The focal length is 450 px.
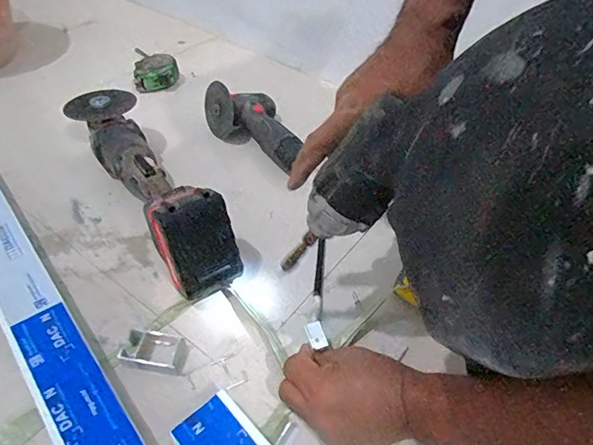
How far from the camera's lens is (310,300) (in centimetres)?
53.7

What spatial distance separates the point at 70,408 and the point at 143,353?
9.3 cm

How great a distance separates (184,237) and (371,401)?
25.6 cm

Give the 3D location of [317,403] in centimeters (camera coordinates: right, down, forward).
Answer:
(1.8, 15.9, 39.1)

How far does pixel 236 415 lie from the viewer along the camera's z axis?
409 mm

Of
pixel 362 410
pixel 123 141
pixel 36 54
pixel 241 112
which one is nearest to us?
pixel 362 410

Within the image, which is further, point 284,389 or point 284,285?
point 284,285

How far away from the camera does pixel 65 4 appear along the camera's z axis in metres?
1.161

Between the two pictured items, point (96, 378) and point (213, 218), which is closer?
point (96, 378)

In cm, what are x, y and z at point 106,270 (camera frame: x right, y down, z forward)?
(-23.8, 6.0, 55.6)

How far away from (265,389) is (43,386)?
208 mm

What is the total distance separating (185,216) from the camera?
48.3cm

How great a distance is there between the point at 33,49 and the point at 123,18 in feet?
0.994

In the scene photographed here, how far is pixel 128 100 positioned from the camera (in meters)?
0.659

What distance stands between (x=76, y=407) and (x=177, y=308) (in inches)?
5.77

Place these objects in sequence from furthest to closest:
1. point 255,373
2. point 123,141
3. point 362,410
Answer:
point 123,141 > point 255,373 > point 362,410

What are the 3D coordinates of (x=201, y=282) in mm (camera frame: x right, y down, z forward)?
(-108, 68, 504)

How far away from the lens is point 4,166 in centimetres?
67.8

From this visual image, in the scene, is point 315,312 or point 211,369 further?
point 315,312

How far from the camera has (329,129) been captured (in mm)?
376

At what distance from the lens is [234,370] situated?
475 millimetres

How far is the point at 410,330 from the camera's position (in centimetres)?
51.4

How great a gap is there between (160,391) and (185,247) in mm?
151
